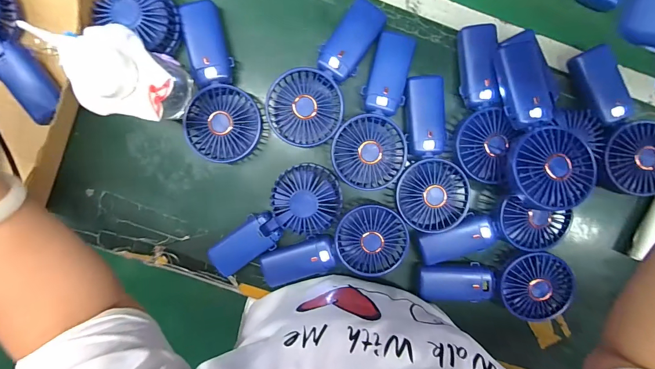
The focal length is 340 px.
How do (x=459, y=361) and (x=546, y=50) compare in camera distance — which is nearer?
(x=459, y=361)

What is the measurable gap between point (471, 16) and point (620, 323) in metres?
0.372

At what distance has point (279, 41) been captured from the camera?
42.2 centimetres

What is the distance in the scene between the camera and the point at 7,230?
26.9 centimetres

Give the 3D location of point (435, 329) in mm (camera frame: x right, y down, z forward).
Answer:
(97, 130, 305)

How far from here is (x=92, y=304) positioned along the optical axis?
31.9 cm

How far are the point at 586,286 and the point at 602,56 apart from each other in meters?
0.319

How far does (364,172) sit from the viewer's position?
41.9 cm

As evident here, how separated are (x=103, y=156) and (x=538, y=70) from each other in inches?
20.74

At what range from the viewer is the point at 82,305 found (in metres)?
0.310

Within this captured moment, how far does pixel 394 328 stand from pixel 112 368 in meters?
0.224

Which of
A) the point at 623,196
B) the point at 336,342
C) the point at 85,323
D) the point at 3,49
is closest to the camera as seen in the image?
the point at 336,342

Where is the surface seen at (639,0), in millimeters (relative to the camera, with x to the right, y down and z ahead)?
(136, -80, 148)

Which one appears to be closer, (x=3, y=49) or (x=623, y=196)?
(x=3, y=49)

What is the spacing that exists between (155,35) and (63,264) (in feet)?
0.824

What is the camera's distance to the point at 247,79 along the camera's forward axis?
1.395 feet

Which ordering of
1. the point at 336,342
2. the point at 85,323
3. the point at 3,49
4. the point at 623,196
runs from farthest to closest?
1. the point at 623,196
2. the point at 3,49
3. the point at 85,323
4. the point at 336,342

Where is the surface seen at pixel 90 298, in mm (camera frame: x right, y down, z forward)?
(-224, 107, 318)

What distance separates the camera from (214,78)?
39.0cm

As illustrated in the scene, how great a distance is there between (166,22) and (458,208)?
15.85 inches

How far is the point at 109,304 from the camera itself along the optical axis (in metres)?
0.336

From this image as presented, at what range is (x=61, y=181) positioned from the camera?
1.401 ft

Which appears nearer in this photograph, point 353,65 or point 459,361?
point 459,361
